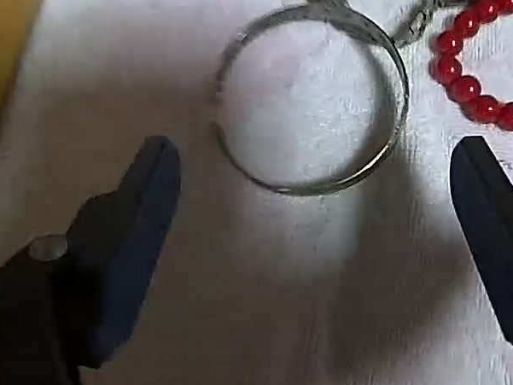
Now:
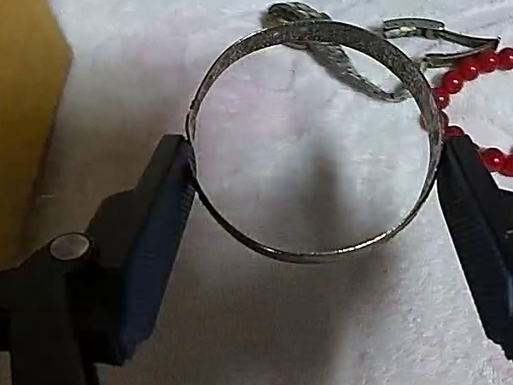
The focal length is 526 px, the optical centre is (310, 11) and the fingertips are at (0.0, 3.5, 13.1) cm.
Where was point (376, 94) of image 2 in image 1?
[378, 37]
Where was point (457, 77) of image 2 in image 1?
[472, 18]
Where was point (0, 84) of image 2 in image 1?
out of view
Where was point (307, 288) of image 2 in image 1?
[304, 261]
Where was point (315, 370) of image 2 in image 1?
[309, 360]
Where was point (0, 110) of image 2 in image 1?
out of view
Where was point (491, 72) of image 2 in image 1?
[511, 14]
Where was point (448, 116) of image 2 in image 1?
[462, 64]
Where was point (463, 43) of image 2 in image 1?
out of view
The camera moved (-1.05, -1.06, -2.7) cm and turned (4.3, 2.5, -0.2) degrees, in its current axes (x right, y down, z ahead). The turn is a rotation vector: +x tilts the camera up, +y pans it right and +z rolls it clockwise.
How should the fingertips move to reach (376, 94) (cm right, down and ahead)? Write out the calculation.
Same point in image 1: (378, 37)
Lens distortion: small
Without the rotation = (378, 37) rotated by (-4.3, -2.5, 0.2) degrees = (355, 77)
Parallax in x = 355 − 376 = -21 px
Pixels from centre = 355 − 310 = 45 px
Depth = (focal length × move right − pixels from centre × move ahead) ÷ parallax = (526 × (-1.05) − 45 × (-2.7)) ÷ (-21) = (-552.3 − (-121.5)) ÷ (-21) = -430.8 ÷ (-21) = 20.5 cm
Right of the camera = (x − centre x) × depth ÷ focal length = (376 − 310) × 20.5 ÷ 526 = 2.6 cm
Down from the camera = (y − centre y) × depth ÷ focal length = (94 − 11) × 20.5 ÷ 526 = 3.2 cm
From the fingertips = (right, down, depth) − fingertips = (2.6, 3.2, 20.5) − (0.0, 3.5, 13.1) = (2.6, -0.3, 7.4) cm
Would closing now pinch that exact spot? no
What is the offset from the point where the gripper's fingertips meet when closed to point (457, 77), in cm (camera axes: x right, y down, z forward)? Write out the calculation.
Same point in image 1: (472, 18)
Lens distortion: too large to triangulate
Depth by eye ≈ 20.8 cm
Right of the camera ≈ 6.0 cm
Down from the camera ≈ 2.7 cm
From the fingertips = (right, down, depth) − fingertips = (6.0, 2.7, 20.8) − (0.0, 3.5, 13.1) = (6.0, -0.8, 7.7) cm
Would closing now pinch that exact spot? no
